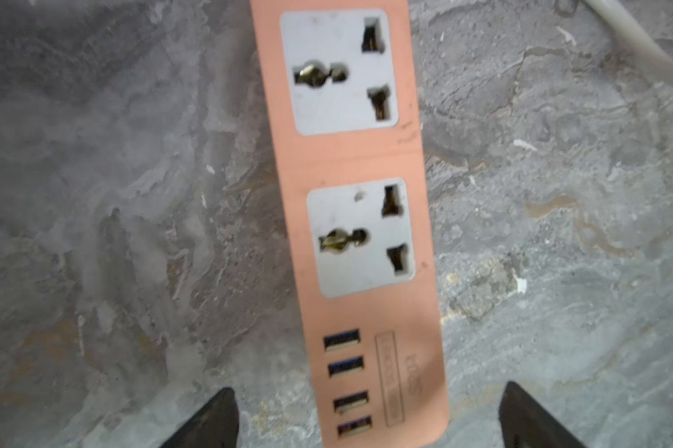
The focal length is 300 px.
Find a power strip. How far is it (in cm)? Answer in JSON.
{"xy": [331, 8], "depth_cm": 8.5}
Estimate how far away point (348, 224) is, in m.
0.091
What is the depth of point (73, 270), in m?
0.107
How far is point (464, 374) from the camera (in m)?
0.146
